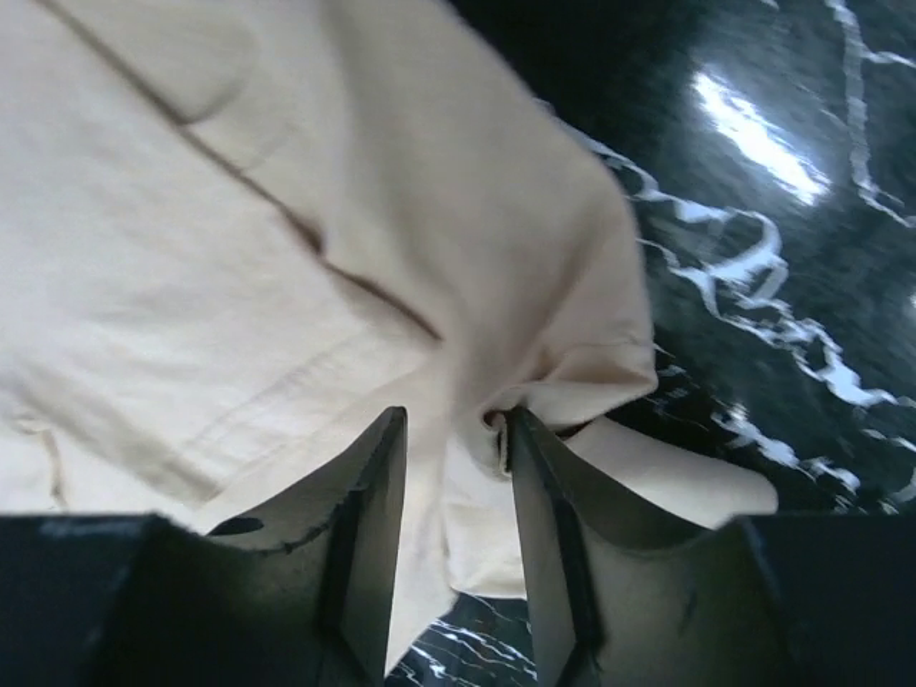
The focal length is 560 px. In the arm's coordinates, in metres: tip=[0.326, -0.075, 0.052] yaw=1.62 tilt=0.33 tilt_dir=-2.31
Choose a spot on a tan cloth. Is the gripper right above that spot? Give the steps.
Tan cloth: pixel (291, 218)
Going straight down, the gripper lands at: (488, 332)
Error right in the image ≈ -0.059 m
Error up in the image ≈ 0.036 m
Image right, in the arm's axes = (cos(yaw), sin(yaw)) = (cos(1.62), sin(1.62)) = (-0.049, 0.999)
Image up, in the arm's axes = (-sin(yaw), cos(yaw)) = (-0.999, -0.049)
Move = error right · image right + error up · image up = -0.059 · (-0.049, 0.999) + 0.036 · (-0.999, -0.049) = (-0.033, -0.061) m
New position = tip + move = (0.326, -0.075) + (-0.033, -0.061) = (0.293, -0.136) m
Distance to move = √((-0.033)² + (-0.061)²) = 0.069 m
Lined up (within 0.02 m)? 0.069 ≥ 0.02, so no
